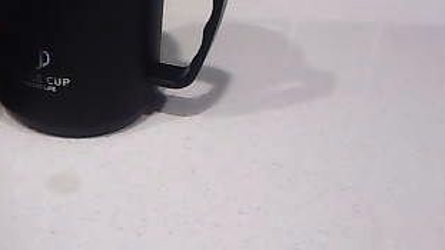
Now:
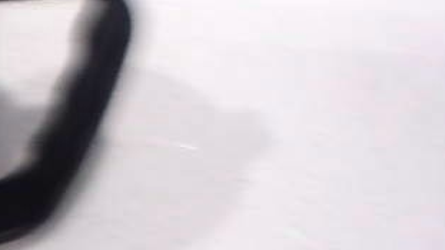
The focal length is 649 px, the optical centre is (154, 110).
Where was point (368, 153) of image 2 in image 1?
[383, 34]
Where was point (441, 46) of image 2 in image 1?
out of view
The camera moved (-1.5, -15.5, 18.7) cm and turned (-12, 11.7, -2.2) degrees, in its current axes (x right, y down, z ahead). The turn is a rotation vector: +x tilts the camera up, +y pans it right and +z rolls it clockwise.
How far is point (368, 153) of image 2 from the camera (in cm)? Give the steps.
In image 1: (383, 34)
Lens distortion: small
Corrected for the turn = (383, 34) rotated by (12, -11.7, 2.2) degrees = (254, -96)
Parallax in y = -96 - 153 = -249 px
Pixels from centre = -96 - 110 = -206 px
Depth = (focal length * move down - pixels from centre * move ahead) / parallax = (649 * (-15.5) - (-206) * 18.7) / (-249) = (-10059.5 - (-3852.2)) / (-249) = -6207.3 / (-249) = 24.9 cm
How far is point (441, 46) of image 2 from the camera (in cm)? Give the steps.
In image 1: out of view, so can't triangulate
Depth: about 31.4 cm
